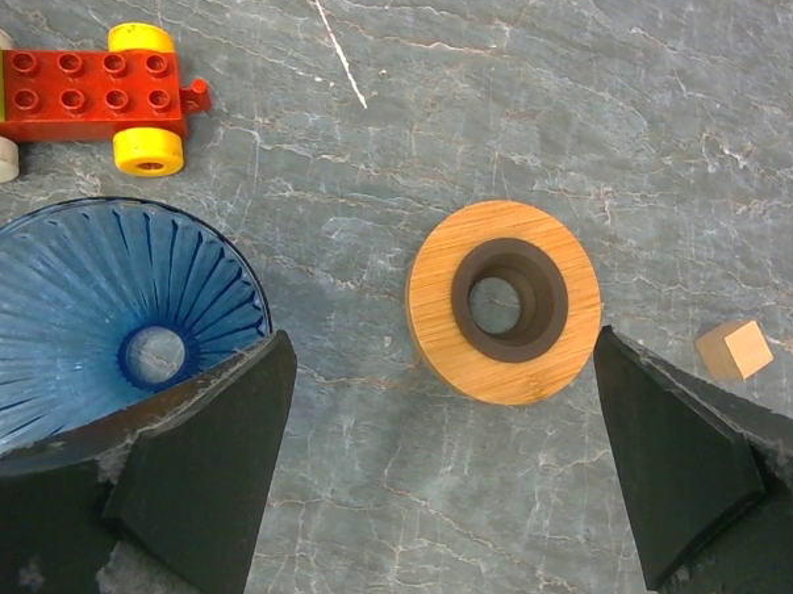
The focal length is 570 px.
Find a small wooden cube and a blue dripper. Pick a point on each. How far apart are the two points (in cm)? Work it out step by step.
Small wooden cube: at (735, 350), depth ≈ 30.9 cm
Blue dripper: at (92, 317), depth ≈ 21.9 cm
Gap in the image plane ≈ 29.6 cm
Depth gap = 30.9 - 21.9 = 9.0 cm
Total distance = sqrt(gap in the image plane^2 + depth gap^2) = sqrt(29.6^2 + 9.0^2) = 30.9 cm
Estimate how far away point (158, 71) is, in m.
0.238
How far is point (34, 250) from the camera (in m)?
0.177
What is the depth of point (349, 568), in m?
0.256
